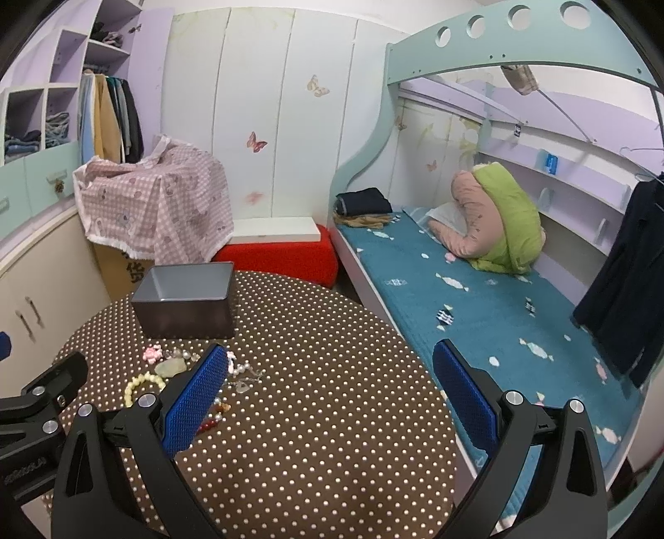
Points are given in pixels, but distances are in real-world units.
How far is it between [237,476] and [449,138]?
211.4 centimetres

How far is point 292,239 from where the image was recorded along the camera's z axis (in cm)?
145.7

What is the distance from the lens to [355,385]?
28.9 cm

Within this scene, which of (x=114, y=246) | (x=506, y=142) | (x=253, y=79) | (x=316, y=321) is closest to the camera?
(x=316, y=321)

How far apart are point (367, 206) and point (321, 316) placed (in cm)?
122.0

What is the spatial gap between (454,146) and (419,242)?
3.051ft

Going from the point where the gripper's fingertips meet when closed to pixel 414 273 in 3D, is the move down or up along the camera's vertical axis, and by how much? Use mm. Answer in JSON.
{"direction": "up", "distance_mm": 49}

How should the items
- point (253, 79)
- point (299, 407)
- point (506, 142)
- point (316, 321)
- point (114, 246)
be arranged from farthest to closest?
point (506, 142) → point (253, 79) → point (114, 246) → point (316, 321) → point (299, 407)

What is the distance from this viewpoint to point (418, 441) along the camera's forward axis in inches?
8.77

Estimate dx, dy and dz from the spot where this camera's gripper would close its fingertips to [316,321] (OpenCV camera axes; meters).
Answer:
(-0.018, 0.032, 0.257)

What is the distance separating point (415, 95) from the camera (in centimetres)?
135.3

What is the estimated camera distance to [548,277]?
1195 millimetres

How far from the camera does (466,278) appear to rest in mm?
1126

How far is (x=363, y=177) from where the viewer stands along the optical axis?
64.78 inches

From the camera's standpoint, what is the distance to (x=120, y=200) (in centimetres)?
70.8

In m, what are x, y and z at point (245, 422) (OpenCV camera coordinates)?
(-0.086, 0.156, 0.232)

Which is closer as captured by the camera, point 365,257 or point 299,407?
point 299,407

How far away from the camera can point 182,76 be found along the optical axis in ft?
3.345

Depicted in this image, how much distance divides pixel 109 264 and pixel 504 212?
77.22 inches

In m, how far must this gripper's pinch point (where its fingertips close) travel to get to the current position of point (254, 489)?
0.179

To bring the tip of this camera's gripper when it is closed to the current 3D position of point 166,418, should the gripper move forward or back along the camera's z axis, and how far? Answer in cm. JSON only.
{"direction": "back", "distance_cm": 7.2}

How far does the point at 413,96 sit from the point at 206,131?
1.366 m

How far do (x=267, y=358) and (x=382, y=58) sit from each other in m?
1.832

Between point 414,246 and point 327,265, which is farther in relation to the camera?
point 327,265

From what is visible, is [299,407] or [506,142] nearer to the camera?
[299,407]

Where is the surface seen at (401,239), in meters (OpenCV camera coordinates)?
(0.430, -0.211, 1.440)

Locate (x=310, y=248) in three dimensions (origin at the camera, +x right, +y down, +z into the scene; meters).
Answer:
(-0.097, -0.153, 1.462)
